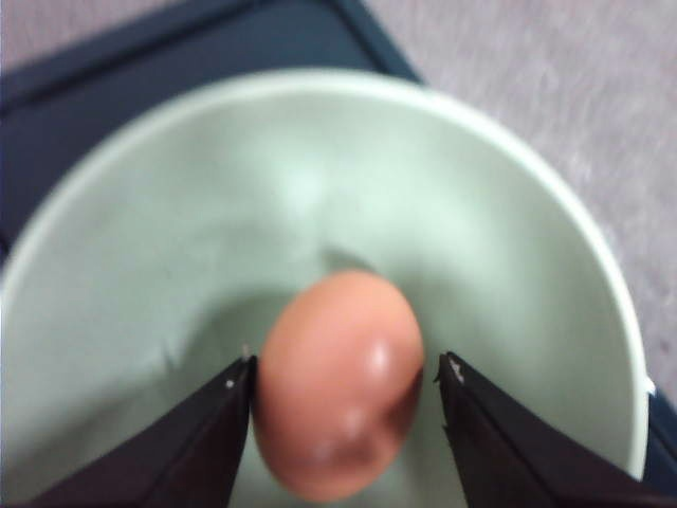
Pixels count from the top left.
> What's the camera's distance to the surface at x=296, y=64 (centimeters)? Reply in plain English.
From the viewpoint of this photo, the surface at x=296, y=64 is 18.7 centimeters away.
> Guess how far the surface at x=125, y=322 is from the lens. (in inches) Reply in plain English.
In this image, the depth of the surface at x=125, y=322 is roughly 4.8 inches.
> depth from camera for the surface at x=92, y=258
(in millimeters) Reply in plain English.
Relative to the camera, the surface at x=92, y=258 sits at a depth of 110 millimeters.
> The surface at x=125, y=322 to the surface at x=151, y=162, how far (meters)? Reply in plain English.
Going straight from the surface at x=125, y=322 to the surface at x=151, y=162 covers 0.042 meters.
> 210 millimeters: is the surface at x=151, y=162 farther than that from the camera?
no
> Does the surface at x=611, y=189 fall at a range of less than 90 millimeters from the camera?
no
